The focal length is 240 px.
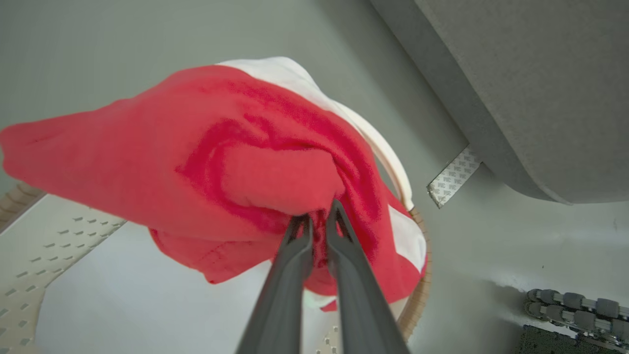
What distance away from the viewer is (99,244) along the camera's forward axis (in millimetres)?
207

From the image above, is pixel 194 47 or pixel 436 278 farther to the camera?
pixel 436 278

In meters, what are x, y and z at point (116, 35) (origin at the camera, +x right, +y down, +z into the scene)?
(-0.256, -0.197, 0.293)

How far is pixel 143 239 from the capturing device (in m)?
0.224

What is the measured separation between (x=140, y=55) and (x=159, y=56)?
22 millimetres

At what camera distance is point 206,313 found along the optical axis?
0.229 meters

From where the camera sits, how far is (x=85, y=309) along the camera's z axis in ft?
0.644

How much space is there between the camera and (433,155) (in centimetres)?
39.4

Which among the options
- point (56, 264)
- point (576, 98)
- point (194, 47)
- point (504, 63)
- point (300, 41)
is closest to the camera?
point (56, 264)

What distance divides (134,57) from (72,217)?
23.9 cm

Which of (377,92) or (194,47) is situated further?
(377,92)

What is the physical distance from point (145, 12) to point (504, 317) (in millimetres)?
717

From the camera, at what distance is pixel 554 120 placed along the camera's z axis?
0.243 meters

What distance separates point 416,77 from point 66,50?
500mm

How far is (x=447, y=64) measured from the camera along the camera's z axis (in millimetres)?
305

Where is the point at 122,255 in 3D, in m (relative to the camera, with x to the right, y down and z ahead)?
(-0.177, 0.062, 0.214)

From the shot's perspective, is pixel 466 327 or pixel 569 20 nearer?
pixel 569 20

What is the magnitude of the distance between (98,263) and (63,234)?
5.8 centimetres

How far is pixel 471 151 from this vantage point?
16.20 inches

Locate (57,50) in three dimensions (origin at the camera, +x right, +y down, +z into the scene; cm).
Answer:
(-31.6, -16.9, 27.1)

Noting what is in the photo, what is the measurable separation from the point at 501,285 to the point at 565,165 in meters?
0.237

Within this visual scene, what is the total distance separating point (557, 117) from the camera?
0.783 ft

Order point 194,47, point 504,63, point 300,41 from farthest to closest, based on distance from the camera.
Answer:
point 300,41 → point 194,47 → point 504,63
